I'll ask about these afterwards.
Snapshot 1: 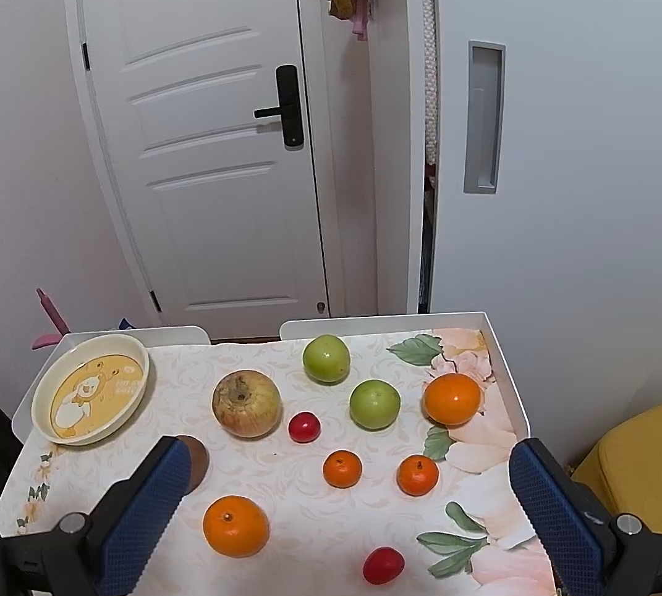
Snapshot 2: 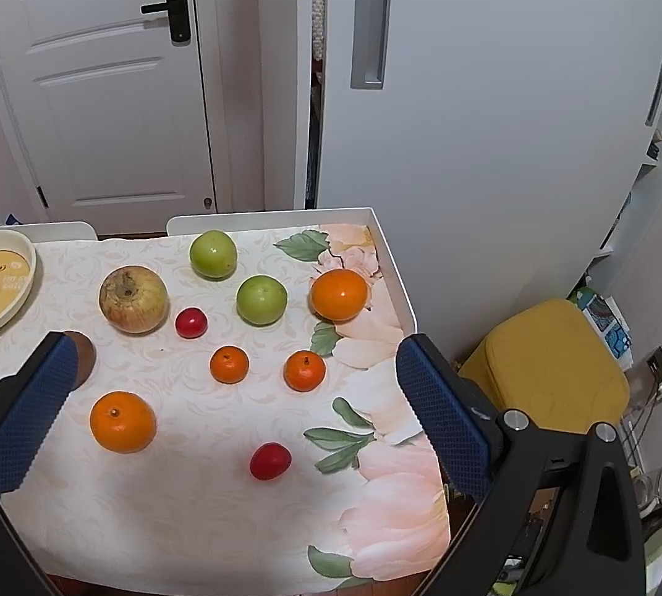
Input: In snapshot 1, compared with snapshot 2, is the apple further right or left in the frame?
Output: right
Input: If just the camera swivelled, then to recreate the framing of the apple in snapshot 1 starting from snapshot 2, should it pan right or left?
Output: left
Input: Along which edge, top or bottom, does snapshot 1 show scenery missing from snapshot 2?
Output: top
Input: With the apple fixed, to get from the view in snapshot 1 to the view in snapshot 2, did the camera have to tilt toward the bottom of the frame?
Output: yes
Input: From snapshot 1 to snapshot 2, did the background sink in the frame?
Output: no
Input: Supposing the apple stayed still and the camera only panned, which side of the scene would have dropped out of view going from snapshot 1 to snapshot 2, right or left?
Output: left
